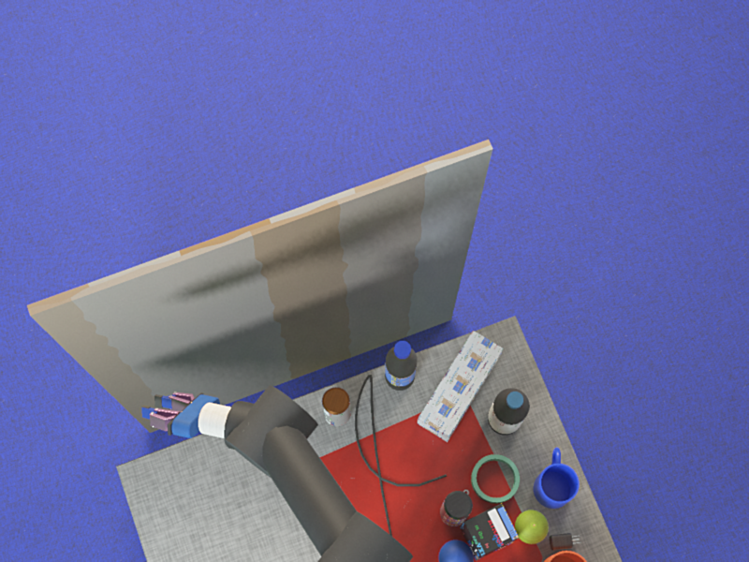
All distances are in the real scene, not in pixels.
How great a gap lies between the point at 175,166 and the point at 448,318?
89.6 cm

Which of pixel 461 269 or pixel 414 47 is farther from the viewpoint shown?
pixel 414 47

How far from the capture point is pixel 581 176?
11.428 ft

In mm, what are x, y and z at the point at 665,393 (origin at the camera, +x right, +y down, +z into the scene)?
(785, 305, 3302)

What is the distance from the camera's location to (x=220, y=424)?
2.09 m

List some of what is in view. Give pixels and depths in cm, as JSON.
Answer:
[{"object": "bottle", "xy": [508, 411], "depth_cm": 226.8}, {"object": "box", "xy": [460, 386], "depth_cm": 237.5}]

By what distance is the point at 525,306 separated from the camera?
337.2 cm

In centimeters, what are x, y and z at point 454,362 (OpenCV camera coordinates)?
(15.6, 15.8, 238.9)

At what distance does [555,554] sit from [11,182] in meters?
1.99

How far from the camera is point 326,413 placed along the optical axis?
2.32 metres

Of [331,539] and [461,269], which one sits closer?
[331,539]

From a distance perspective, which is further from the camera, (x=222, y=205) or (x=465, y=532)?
(x=222, y=205)

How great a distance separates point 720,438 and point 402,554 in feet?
5.58

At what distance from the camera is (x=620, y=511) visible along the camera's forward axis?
10.535 ft

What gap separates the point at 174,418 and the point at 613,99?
1937 mm

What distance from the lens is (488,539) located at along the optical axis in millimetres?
2237

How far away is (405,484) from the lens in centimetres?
238.1

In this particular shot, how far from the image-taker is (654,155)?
350.3 centimetres
